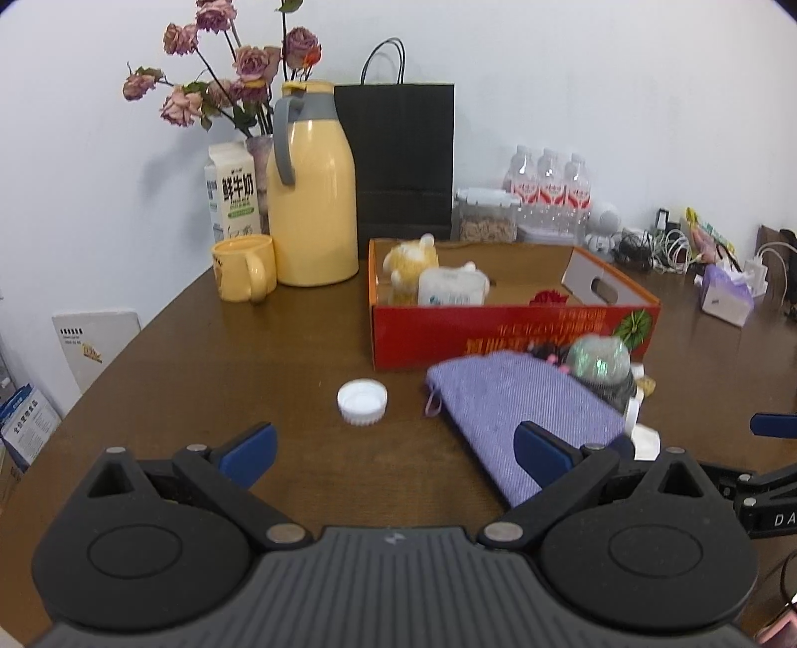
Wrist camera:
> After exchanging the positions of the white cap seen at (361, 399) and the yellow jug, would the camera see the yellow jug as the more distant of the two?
no
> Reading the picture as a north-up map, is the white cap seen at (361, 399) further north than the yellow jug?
no
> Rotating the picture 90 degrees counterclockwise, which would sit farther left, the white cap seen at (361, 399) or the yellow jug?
the yellow jug
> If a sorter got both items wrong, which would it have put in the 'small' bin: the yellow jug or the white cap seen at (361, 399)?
the yellow jug
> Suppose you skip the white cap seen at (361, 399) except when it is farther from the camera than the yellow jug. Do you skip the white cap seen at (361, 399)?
yes
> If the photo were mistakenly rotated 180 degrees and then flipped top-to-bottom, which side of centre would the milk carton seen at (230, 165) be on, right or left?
right
